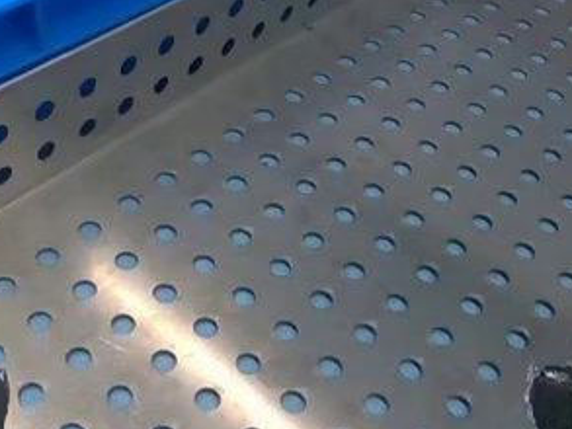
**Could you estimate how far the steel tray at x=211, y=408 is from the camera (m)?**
0.20 m or so.

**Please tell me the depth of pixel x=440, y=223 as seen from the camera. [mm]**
I'd estimate 269 mm.

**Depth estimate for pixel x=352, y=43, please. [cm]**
The camera is 33 cm from pixel x=352, y=43.

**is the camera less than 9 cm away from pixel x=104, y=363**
no

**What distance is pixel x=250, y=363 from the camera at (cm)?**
About 21 cm.

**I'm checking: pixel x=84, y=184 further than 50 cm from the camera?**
no

